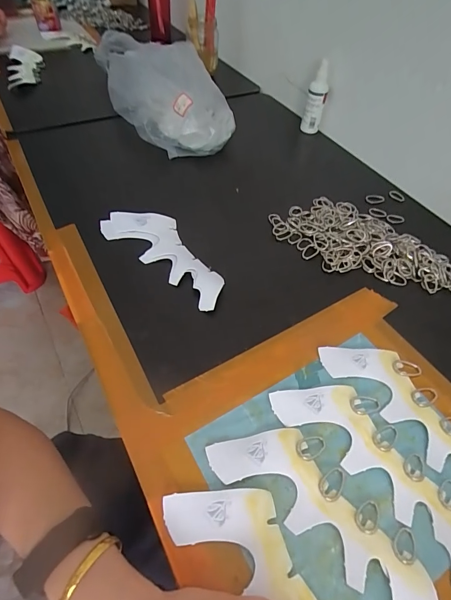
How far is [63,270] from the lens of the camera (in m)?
0.461

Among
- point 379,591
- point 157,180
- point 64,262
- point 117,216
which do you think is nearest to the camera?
point 379,591

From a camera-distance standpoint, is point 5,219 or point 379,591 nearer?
point 379,591

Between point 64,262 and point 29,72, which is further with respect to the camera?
point 29,72

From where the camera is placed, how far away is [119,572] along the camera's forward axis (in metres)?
0.261

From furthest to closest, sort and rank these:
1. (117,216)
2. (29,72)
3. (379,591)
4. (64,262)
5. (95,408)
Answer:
(95,408)
(29,72)
(117,216)
(64,262)
(379,591)

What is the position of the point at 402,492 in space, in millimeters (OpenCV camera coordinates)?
(164, 180, 323)

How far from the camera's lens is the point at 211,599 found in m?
0.257

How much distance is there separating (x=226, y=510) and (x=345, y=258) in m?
0.363

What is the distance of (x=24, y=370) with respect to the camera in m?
1.120

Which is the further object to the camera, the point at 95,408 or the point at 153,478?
the point at 95,408

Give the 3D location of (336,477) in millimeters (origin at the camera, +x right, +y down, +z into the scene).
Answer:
(105, 168, 328)

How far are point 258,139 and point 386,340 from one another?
447 millimetres

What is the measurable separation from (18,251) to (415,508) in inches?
51.15

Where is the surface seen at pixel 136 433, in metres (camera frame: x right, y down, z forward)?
(-0.088, 0.133, 0.343)

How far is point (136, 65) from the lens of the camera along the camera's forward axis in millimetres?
668

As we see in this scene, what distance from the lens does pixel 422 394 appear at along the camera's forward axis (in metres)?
0.385

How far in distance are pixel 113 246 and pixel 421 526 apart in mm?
479

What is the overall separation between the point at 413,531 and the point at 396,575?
0.042 m

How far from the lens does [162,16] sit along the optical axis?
952 millimetres

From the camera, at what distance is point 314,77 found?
2.213 ft

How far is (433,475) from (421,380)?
0.102m

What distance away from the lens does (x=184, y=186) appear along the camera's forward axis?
0.685m
